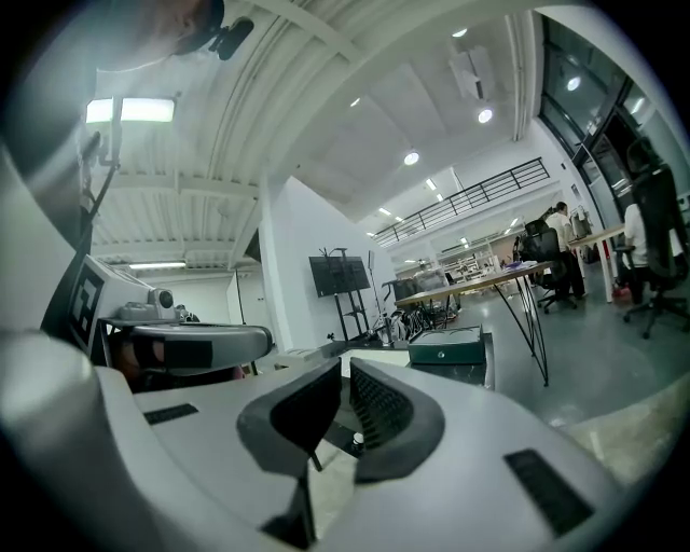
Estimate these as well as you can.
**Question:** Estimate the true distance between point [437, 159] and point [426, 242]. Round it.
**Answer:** 3.4 metres

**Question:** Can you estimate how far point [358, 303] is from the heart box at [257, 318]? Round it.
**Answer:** heart box not found

